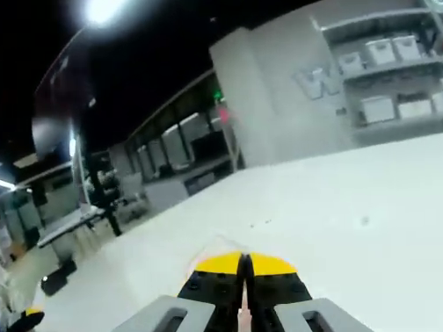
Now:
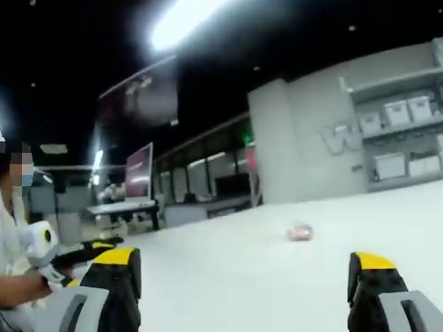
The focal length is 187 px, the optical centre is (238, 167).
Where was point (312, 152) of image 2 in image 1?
[288, 99]
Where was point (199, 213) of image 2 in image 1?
[178, 187]
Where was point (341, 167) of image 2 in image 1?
[323, 112]
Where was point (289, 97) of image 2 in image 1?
[255, 45]
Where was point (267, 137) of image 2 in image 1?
[237, 91]
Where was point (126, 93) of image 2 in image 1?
[50, 83]
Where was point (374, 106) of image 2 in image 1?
[352, 46]
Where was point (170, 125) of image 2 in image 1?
[89, 107]
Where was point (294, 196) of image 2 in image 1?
[276, 149]
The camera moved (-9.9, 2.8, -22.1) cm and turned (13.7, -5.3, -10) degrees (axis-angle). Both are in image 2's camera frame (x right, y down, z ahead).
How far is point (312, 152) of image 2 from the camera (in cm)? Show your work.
Same point in image 1: (288, 99)
Lens distortion: too large to triangulate
Estimated depth ≈ 253.6 cm
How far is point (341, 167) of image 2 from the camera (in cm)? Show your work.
Same point in image 1: (323, 112)
Lens distortion: too large to triangulate
Estimated depth ≈ 227.8 cm
